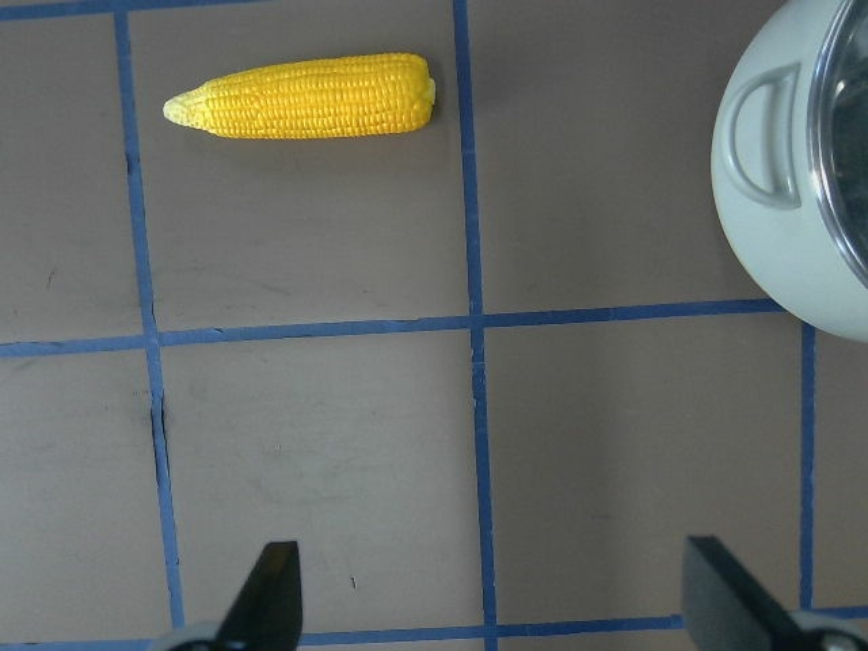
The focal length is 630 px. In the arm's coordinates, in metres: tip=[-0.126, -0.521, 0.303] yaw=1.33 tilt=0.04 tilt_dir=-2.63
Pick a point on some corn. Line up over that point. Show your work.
Corn: at (305, 98)
Spot straight below the gripper: (464, 372)
Error right in the image ≈ -0.102 m
Error up in the image ≈ 0.186 m
Image right, in the arm's axes = (cos(yaw), sin(yaw)) = (cos(1.33), sin(1.33)) = (0.238, 0.971)
Image up, in the arm's axes = (-sin(yaw), cos(yaw)) = (-0.971, 0.238)
Move = error right * image right + error up * image up = -0.102 * (0.238, 0.971) + 0.186 * (-0.971, 0.238) = (-0.205, -0.055) m
Goal = tip + move = (-0.126, -0.521) + (-0.205, -0.055) = (-0.331, -0.576) m
Length of the move = sqrt((-0.205)^2 + (-0.055)^2) = 0.212 m
Lined up before moving (within 0.02 m)? 0.212 >= 0.02, so no
